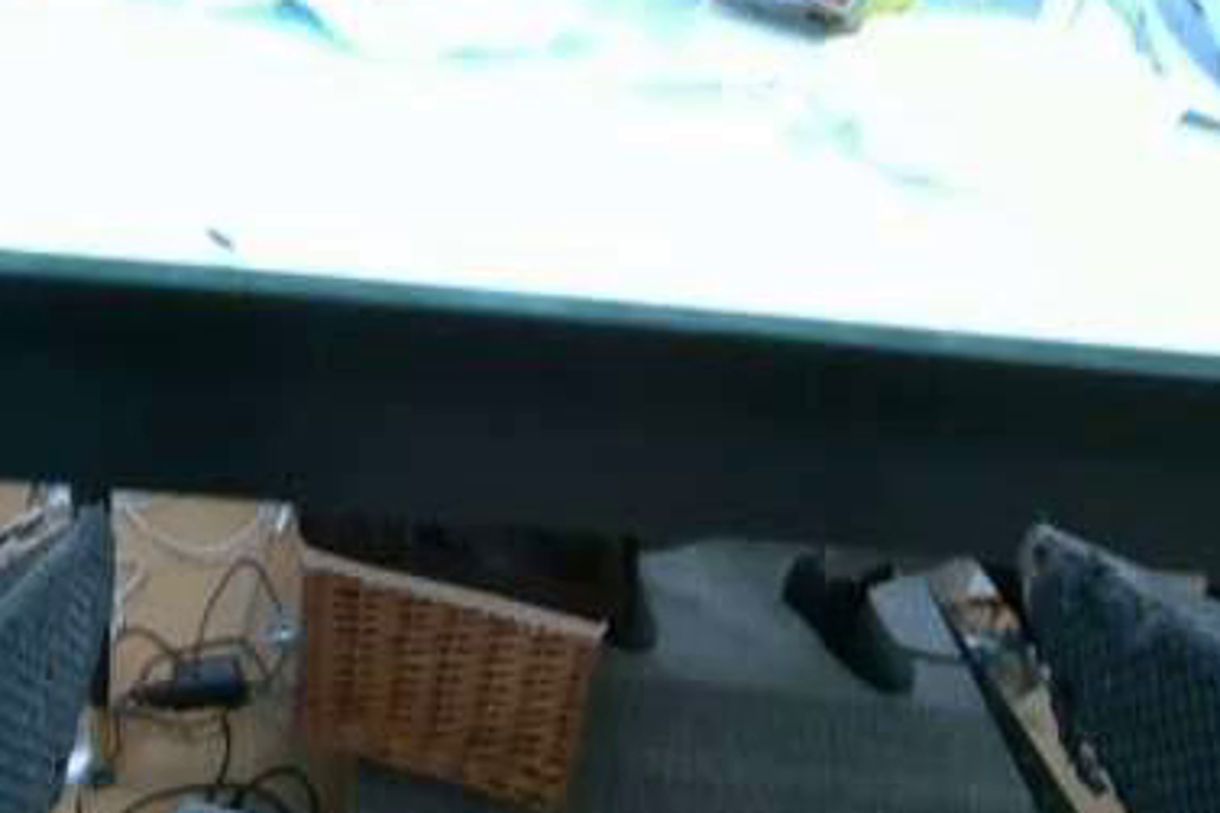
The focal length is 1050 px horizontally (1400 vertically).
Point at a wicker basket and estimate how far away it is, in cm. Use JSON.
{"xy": [451, 685], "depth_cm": 105.1}
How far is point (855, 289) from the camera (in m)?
0.22
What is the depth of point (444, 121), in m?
0.29
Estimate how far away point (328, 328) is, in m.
0.21
